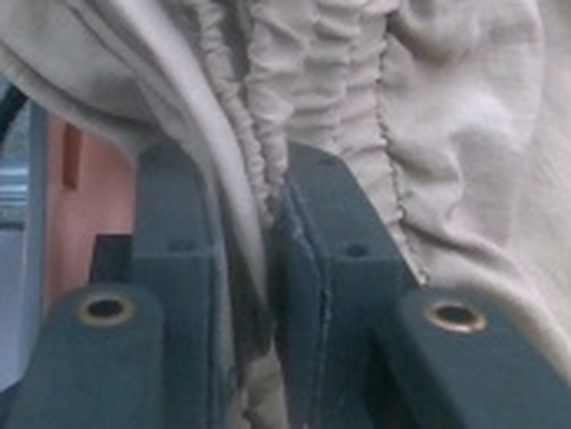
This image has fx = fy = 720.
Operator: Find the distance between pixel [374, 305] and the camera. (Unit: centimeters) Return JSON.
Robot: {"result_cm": 8.0}
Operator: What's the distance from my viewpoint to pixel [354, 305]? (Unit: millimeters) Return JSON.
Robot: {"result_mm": 80}
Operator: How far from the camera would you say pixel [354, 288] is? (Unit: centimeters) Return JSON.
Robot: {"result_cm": 7.9}
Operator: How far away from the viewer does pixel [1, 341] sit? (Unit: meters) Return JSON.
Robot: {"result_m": 0.260}
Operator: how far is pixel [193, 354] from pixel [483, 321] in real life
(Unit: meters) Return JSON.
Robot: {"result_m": 0.030}
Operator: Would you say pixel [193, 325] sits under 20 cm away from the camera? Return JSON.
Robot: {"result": true}
